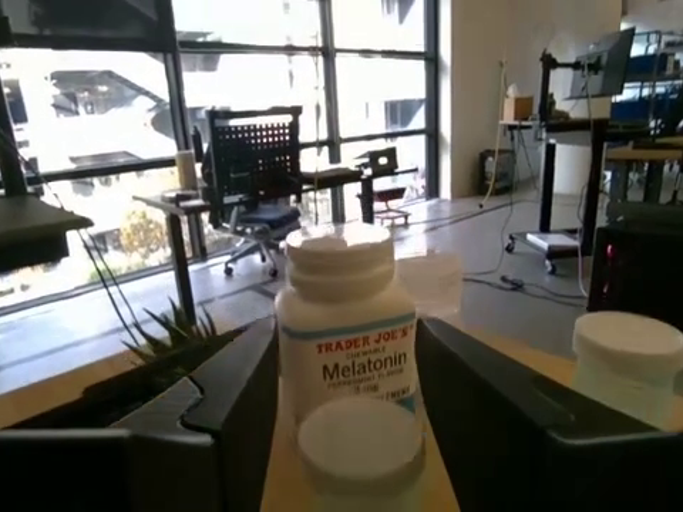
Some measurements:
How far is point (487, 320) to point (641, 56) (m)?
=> That's roughly 3.34 metres.
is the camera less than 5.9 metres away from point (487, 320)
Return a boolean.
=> True
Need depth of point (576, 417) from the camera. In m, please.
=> Somewhere near 0.06 metres.
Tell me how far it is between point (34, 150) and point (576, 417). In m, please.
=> roughly 3.66 metres
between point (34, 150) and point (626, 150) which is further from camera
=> Point (34, 150) lies farther out.
